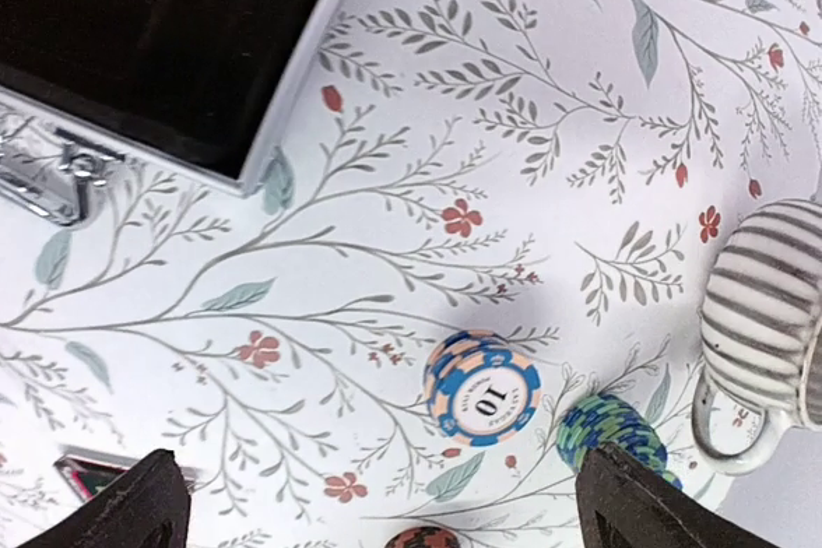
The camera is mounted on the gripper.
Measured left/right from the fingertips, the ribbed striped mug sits 14.8 centimeters to the right.
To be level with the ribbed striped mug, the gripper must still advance 5.3 centimeters.
